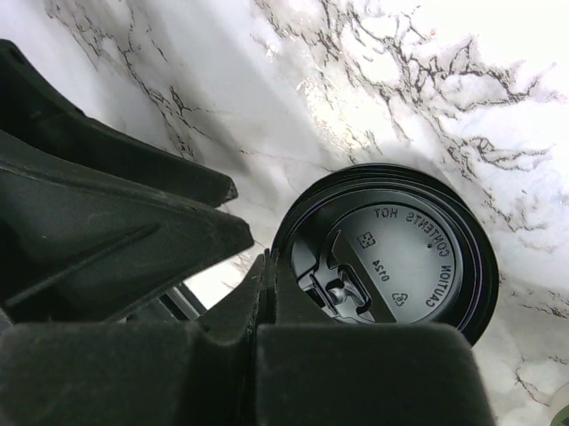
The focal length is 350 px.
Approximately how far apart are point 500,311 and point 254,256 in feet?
0.445

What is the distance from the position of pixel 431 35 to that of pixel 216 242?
11.8 centimetres

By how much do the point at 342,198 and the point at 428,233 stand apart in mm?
40

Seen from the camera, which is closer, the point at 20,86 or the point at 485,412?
the point at 485,412

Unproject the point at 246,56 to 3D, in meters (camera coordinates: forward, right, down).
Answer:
(0.172, -0.020, -0.079)

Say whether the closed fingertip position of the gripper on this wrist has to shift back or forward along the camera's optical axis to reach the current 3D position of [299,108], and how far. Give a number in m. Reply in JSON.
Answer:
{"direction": "forward", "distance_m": 0.022}

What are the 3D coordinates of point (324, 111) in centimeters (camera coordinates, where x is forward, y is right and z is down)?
(16.7, 1.8, -5.0)

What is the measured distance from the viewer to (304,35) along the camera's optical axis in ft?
0.517

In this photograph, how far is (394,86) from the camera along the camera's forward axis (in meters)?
0.150

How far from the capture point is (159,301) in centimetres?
27.9

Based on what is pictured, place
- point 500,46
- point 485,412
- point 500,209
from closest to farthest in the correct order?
point 485,412 < point 500,46 < point 500,209

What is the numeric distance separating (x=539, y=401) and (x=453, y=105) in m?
0.157

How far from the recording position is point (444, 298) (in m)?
0.151

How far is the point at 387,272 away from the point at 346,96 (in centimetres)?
8.3

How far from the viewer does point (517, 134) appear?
0.139 m

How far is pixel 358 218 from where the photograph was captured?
0.496 feet

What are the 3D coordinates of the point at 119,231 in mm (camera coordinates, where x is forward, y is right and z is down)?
(117, -57, 6)

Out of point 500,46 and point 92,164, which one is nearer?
point 500,46

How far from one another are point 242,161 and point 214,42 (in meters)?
0.063

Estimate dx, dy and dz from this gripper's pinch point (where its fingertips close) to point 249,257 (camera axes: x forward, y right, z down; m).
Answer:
(0.072, -0.018, 0.008)

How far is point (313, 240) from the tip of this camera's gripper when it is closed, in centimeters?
2.1

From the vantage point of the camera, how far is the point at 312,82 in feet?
0.539

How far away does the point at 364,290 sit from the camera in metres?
0.158

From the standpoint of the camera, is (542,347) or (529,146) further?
(542,347)

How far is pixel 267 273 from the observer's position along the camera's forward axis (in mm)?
118

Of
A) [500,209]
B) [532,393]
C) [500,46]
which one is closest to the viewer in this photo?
[500,46]

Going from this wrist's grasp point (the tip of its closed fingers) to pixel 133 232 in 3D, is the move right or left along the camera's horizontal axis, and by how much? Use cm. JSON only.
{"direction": "left", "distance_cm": 4.6}
